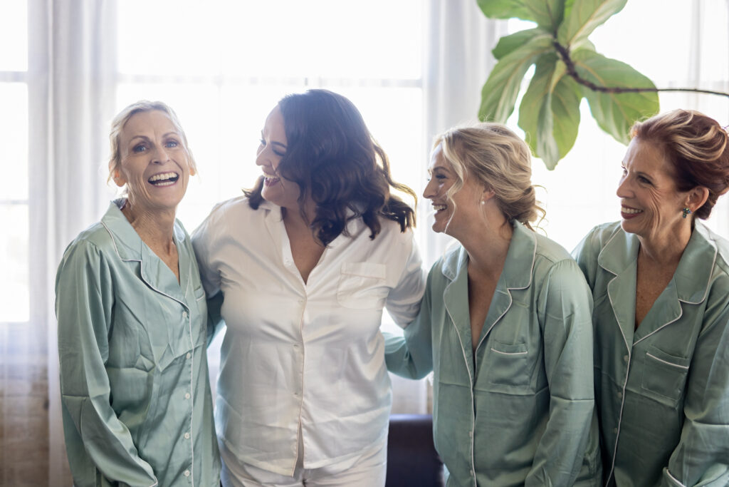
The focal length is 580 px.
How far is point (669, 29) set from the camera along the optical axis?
2922mm

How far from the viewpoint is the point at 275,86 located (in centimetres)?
284

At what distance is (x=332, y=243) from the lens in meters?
1.68

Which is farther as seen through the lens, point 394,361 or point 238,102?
point 238,102

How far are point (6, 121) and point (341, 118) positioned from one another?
1.99 m

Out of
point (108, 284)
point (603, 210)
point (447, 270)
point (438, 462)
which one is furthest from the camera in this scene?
point (603, 210)

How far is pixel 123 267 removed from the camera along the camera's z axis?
4.76ft

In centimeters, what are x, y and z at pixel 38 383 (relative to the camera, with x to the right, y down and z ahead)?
(-159, 68, 281)

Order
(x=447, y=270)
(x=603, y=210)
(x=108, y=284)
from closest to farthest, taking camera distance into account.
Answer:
1. (x=108, y=284)
2. (x=447, y=270)
3. (x=603, y=210)

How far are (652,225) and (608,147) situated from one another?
1.61 meters

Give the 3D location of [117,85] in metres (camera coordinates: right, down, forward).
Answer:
(-1.20, -0.77, 2.82)

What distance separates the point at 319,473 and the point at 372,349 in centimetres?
38

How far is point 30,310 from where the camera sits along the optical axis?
9.12 ft

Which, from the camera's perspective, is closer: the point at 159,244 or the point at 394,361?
the point at 159,244

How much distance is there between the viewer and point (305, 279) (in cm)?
166

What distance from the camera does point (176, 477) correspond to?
154cm

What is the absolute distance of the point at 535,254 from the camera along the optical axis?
5.18 feet

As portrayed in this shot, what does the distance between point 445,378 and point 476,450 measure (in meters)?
0.21

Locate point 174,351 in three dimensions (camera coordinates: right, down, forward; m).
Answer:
(-0.50, 0.28, 1.51)

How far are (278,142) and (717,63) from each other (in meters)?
2.45

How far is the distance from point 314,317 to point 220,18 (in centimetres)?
186

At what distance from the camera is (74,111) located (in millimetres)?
2758

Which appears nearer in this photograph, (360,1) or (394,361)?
(394,361)
